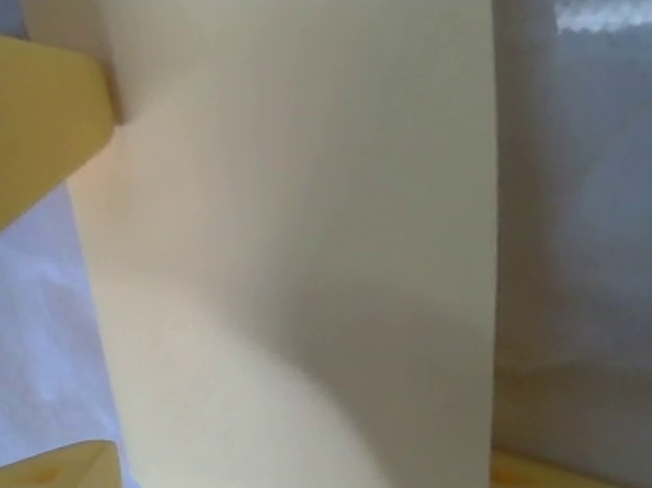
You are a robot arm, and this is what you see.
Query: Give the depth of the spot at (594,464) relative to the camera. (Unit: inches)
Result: 3.2
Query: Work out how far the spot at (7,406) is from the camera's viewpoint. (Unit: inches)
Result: 7.3
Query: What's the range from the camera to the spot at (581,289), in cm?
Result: 7.5
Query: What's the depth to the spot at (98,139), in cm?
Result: 10.3
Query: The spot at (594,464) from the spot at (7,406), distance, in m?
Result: 0.161
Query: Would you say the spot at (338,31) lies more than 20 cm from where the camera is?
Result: no
